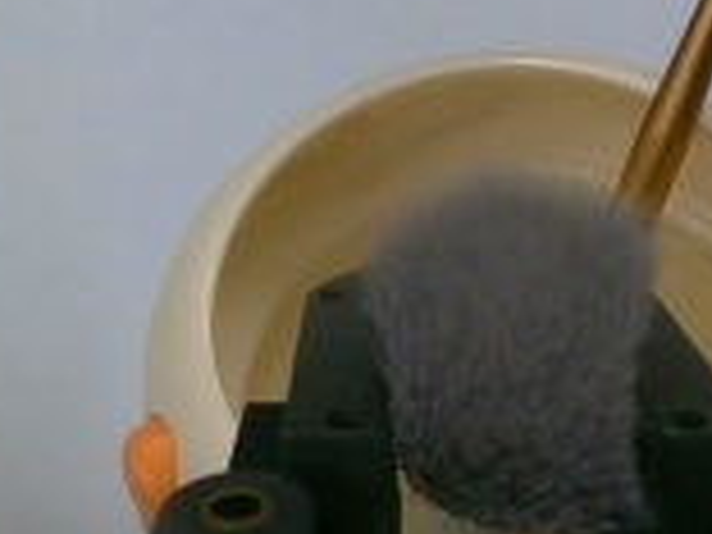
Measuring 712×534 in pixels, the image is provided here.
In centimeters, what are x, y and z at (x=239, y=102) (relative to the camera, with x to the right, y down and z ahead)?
(-3.4, -4.8, 29.5)

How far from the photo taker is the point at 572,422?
73 mm

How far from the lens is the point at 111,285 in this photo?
262 millimetres

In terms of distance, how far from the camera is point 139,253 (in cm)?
26.7

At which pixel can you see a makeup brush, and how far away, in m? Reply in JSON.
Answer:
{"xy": [508, 353], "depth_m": 0.075}

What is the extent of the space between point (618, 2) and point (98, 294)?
17.4 cm

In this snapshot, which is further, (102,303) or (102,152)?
(102,152)

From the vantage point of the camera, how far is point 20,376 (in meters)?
0.250

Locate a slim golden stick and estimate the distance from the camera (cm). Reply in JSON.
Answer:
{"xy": [686, 79], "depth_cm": 13.8}

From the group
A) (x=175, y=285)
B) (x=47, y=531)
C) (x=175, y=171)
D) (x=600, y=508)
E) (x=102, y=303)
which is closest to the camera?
(x=600, y=508)

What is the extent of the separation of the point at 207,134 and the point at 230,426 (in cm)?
17.8

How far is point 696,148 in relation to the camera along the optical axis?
0.143 m

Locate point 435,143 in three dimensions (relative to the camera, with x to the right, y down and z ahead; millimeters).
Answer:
(13, -20, 163)

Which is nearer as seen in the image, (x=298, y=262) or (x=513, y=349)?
(x=513, y=349)

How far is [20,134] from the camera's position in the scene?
0.300 meters

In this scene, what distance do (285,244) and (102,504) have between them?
0.338 feet

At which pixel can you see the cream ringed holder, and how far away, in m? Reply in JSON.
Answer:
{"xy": [221, 280], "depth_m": 0.139}

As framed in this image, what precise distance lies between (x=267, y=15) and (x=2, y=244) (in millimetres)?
108

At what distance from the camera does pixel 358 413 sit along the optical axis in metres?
0.077

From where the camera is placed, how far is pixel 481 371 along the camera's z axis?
75 millimetres
